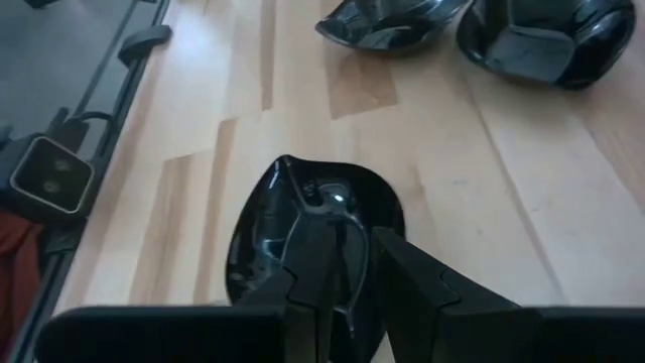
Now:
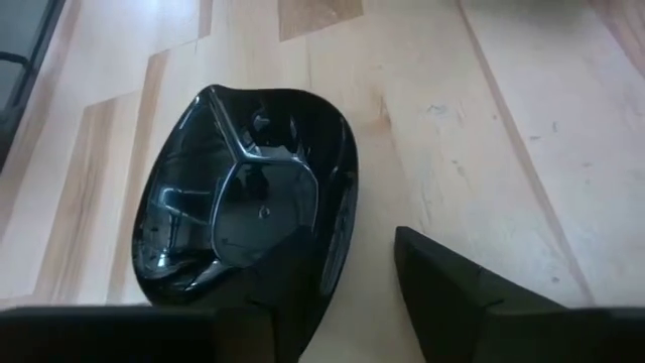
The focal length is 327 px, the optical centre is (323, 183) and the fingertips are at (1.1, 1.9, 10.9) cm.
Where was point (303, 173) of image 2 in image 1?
[357, 229]
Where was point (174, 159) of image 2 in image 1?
[271, 216]
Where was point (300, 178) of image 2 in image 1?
[357, 232]
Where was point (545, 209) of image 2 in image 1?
[545, 265]
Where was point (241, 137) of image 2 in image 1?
[311, 198]
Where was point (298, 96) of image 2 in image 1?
[354, 169]
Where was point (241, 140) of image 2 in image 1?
[311, 201]
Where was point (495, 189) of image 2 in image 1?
[506, 246]
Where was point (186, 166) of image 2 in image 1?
[273, 219]
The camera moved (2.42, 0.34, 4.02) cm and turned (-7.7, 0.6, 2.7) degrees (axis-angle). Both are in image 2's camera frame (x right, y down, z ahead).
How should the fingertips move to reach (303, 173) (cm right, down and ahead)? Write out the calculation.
Match in image 1: (357, 229)
Lens distortion: small
With the camera's turn undone = (357, 229) rotated by (7.7, -0.6, -2.7) degrees = (354, 183)
Shift in x = 354 - 303 = 51 px
Pixels from centre = 354 - 323 = 31 px
Depth = (focal length · move right - pixels from centre · move ahead) / shift = (327 · 2.42 - 31 · 4.02) / 51 = (791.34 - 124.62) / 51 = 666.72 / 51 = 13.1 cm
Right of the camera = (x - centre x) · depth / focal length = (303 - 323) · 13.1 / 327 = -0.8 cm
Down from the camera = (y - centre y) · depth / focal length = (173 - 183) · 13.1 / 327 = -0.4 cm
Offset = (right, down, depth) - fingertips = (-0.8, -0.4, 13.1) - (1.1, 1.9, 10.9) = (-1.9, -2.3, 2.2) cm
Would closing now pinch that exact spot? no
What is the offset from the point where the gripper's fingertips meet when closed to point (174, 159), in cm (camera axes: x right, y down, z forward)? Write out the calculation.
Match in image 1: (271, 216)
Lens distortion: small
With the camera's turn undone = (271, 216) rotated by (7.7, -0.6, -2.7) degrees = (268, 174)
Shift in x = 268 - 174 = 94 px
Pixels from centre = 268 - 323 = -55 px
Depth = (focal length · move right - pixels from centre · move ahead) / shift = (327 · 2.42 - (-55) · 4.02) / 94 = (791.34 - (-221.1)) / 94 = 1012.44 / 94 = 10.8 cm
Right of the camera = (x - centre x) · depth / focal length = (174 - 323) · 10.8 / 327 = -4.9 cm
Down from the camera = (y - centre y) · depth / focal length = (159 - 183) · 10.8 / 327 = -0.8 cm
Offset = (right, down, depth) - fingertips = (-4.9, -0.8, 10.8) - (1.1, 1.9, 10.9) = (-6.0, -2.7, -0.1) cm
Would closing now pinch that exact spot? no
